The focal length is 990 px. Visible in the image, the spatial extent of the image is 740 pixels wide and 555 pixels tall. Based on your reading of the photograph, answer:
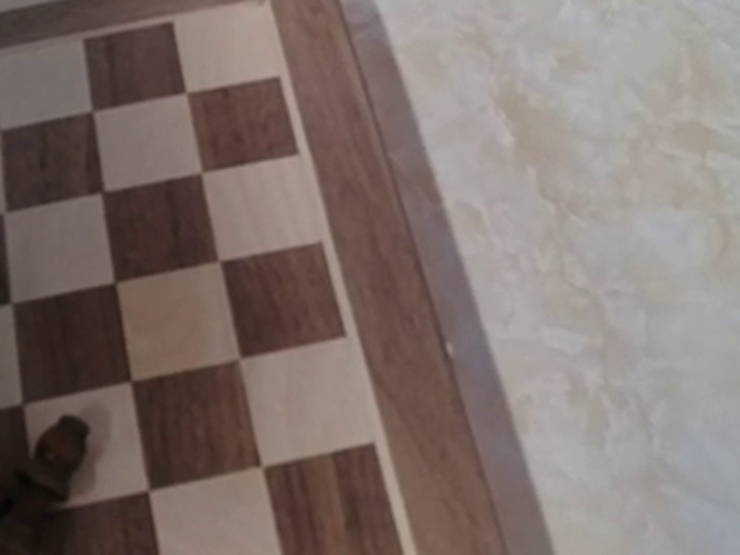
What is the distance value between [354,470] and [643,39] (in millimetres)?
200

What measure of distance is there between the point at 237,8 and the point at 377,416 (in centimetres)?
14.8

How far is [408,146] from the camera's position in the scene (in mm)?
328

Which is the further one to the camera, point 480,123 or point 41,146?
point 480,123

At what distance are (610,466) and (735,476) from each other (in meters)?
0.04

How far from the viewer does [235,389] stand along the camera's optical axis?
0.26 m

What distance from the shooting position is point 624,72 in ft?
1.13

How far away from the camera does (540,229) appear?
315 mm

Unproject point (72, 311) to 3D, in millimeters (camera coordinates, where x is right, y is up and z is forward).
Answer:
(-83, -9, 268)

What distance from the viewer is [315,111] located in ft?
0.99

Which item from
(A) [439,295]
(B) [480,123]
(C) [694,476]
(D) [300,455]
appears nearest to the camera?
(D) [300,455]

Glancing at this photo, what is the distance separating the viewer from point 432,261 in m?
0.31

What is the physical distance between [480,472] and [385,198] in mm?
85

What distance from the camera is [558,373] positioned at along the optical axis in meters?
0.29

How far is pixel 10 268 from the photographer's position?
0.27 meters

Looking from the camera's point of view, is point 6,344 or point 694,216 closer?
point 6,344

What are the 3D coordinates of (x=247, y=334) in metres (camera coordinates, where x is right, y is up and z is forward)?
(-0.033, -0.016, 0.268)

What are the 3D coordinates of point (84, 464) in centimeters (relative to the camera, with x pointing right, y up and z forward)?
(-7.4, -4.9, 24.9)

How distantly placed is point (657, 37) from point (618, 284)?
10.6 cm

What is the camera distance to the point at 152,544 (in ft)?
0.79

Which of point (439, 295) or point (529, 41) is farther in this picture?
point (529, 41)

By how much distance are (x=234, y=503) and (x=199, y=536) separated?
0.040ft

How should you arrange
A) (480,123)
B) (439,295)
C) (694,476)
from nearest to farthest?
(694,476)
(439,295)
(480,123)
